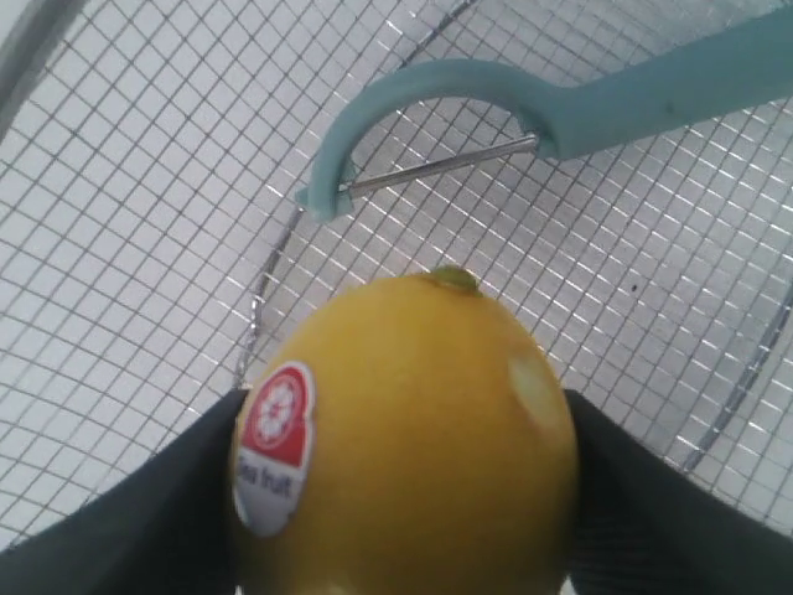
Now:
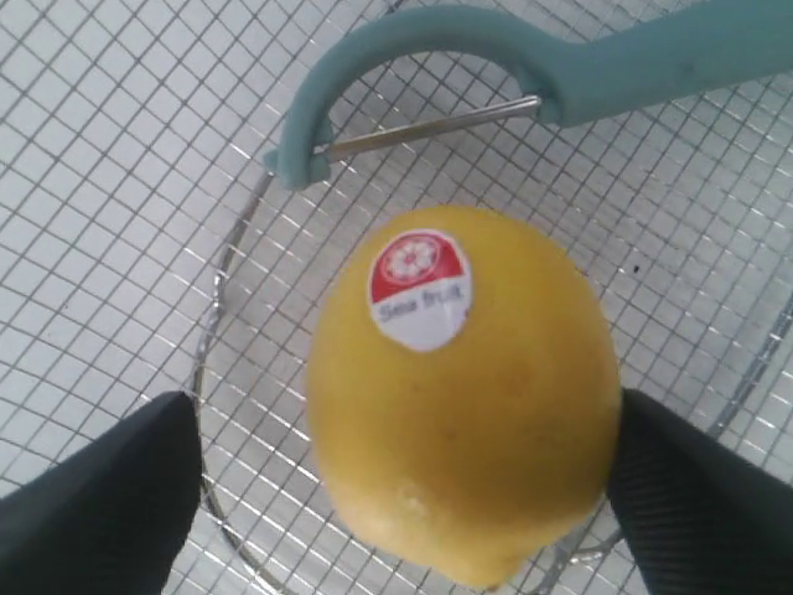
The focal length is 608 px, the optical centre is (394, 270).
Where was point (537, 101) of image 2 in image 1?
[535, 139]
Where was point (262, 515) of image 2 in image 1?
hidden
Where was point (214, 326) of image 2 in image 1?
[252, 345]
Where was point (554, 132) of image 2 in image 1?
[554, 165]
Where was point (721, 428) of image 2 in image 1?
[717, 433]
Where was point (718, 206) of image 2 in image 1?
[706, 229]
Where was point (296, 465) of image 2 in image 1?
hidden
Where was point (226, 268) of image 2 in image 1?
[262, 293]
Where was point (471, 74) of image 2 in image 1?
[477, 116]
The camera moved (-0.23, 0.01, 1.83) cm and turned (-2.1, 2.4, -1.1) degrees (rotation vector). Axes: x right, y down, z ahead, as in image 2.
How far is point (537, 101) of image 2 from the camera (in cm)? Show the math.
Match in image 1: (535, 139)
Lens distortion: small
With the camera's turn undone = (535, 139) rotated by (2.1, -2.4, 1.1) degrees = (512, 119)
Parallax in x = 512 − 537 = -25 px
Pixels from centre = 512 − 394 = 118 px
Depth = (focal length × move right − pixels from centre × move ahead) / parallax = (608 × (-0.23) − 118 × 1.83) / (-25) = (-139.84 − 215.94) / (-25) = -355.78 / (-25) = 14.2 cm
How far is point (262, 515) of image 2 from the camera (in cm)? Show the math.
Match in image 1: hidden, so can't triangulate
Estimated depth ≈ 15.3 cm
